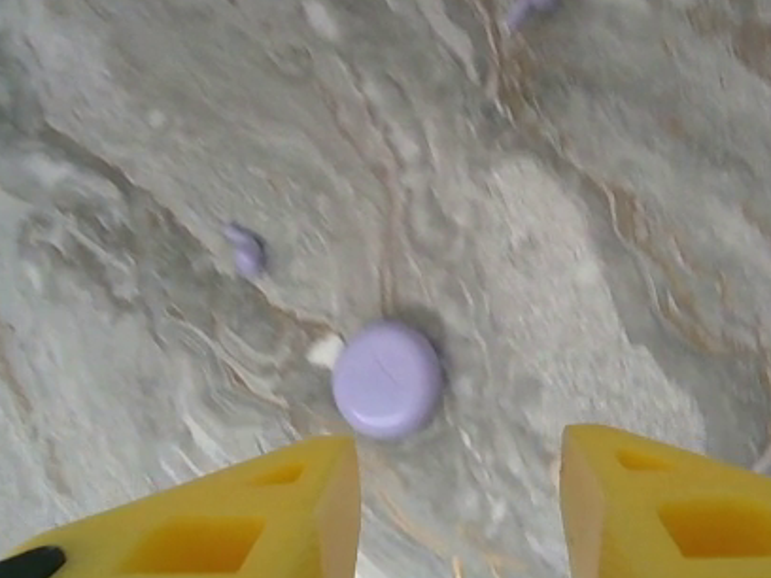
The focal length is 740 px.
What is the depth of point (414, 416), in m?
0.312
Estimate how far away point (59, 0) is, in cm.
47.9
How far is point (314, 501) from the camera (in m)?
0.072
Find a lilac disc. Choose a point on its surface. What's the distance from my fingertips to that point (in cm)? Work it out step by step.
Where the fingertips would meet: pixel (458, 463), depth ≈ 9.3 cm
Lilac disc: pixel (388, 378), depth ≈ 31.6 cm
Forward = object depth − fingertip depth = 31.6 − 9.3 = 22.3 cm
Right of the fingertips ≈ -2.8 cm
Down from the fingertips ≈ 4.8 cm
Distance = √(forward² + right² + down²) = √(22.3² + (-2.8)² + 4.8²) = 23.0 cm
